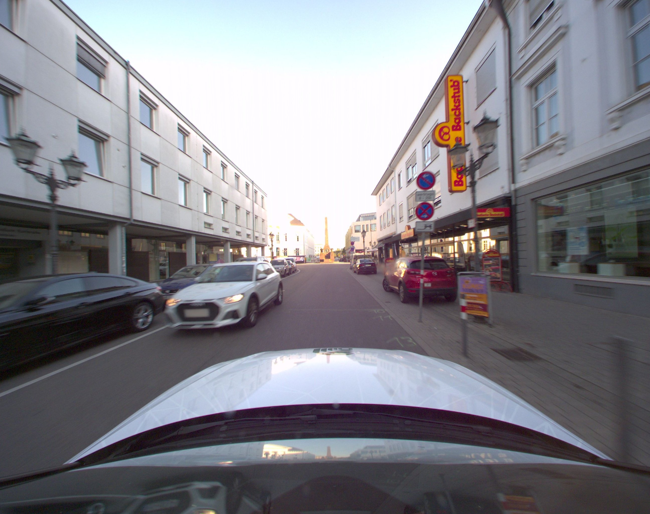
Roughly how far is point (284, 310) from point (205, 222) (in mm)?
16382

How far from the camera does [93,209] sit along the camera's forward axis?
1056 cm

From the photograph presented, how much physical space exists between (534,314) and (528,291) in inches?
126

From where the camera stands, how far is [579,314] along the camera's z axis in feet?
18.9

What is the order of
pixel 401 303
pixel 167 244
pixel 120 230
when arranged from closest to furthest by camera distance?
pixel 401 303 → pixel 120 230 → pixel 167 244

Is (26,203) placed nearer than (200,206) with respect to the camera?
Yes

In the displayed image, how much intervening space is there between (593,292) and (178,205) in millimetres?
20352

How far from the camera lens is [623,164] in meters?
5.72

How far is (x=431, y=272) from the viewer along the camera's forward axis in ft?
24.6

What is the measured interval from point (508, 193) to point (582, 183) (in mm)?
2713

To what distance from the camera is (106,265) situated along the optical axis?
47.2ft

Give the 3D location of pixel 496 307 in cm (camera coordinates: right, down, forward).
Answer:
(478, 146, 695)

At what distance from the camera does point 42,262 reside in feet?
36.4

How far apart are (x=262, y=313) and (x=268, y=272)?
1.61 meters

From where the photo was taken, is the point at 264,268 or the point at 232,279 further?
the point at 264,268

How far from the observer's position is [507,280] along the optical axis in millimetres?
9620

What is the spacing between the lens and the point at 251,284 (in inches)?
228

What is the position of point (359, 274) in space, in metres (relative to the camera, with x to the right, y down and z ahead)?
(2.70, 1.66, 21.72)

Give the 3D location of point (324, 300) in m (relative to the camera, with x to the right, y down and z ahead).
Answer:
(-0.20, 1.59, 8.85)

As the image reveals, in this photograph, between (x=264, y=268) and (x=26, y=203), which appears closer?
(x=264, y=268)

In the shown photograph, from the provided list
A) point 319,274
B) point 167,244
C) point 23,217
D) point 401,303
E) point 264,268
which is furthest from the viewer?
point 167,244

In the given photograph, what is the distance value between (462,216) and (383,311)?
232 inches

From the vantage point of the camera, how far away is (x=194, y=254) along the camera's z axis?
18.9 metres
